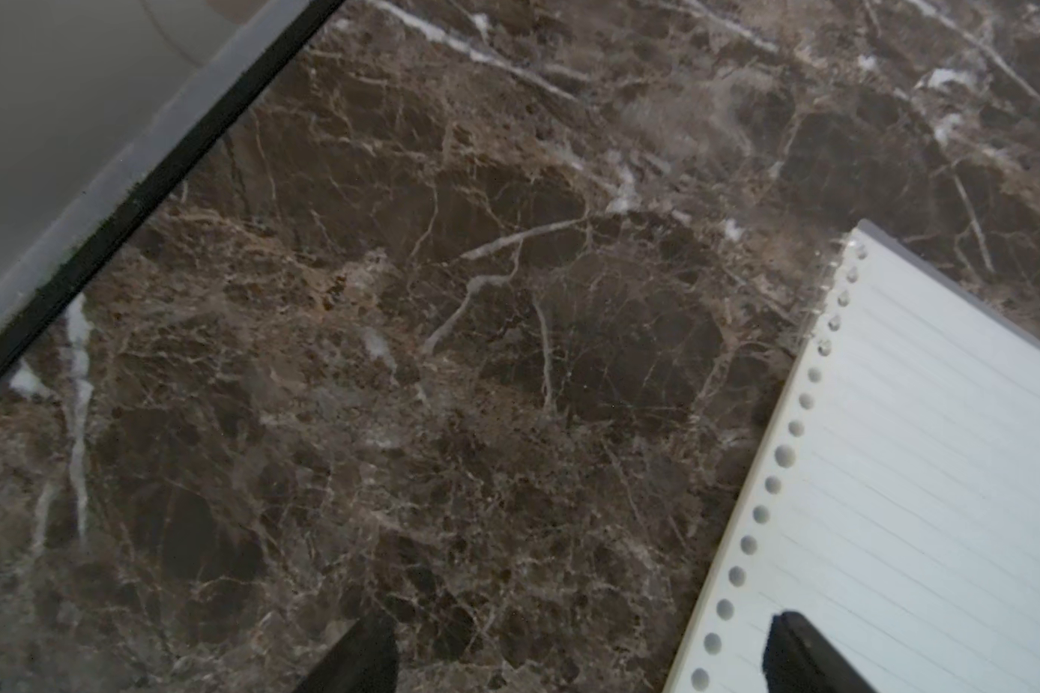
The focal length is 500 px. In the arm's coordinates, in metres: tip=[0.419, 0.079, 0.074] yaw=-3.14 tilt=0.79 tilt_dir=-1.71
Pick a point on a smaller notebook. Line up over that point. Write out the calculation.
Smaller notebook: pixel (1030, 553)
Where the gripper would land: (550, 601)
Error right in the picture ~ 0.163 m
Error up in the picture ~ 0.012 m
Picture right, in the arm's axes = (cos(yaw), sin(yaw)) = (cos(-3.14), sin(-3.14)) = (-1.000, -0.002)
Picture up, in the arm's axes = (-sin(yaw), cos(yaw)) = (0.002, -1.000)
Move = error right * picture right + error up * picture up = 0.163 * (-1.000, -0.002) + 0.012 * (0.002, -1.000) = (-0.163, -0.012) m
New position = tip + move = (0.419, 0.079) + (-0.163, -0.012) = (0.256, 0.067) m
Distance to move = sqrt((-0.163)**2 + (-0.012)**2) = 0.163 m
Lined up to begin with (within 0.02 m)? 0.163 >= 0.02, so no
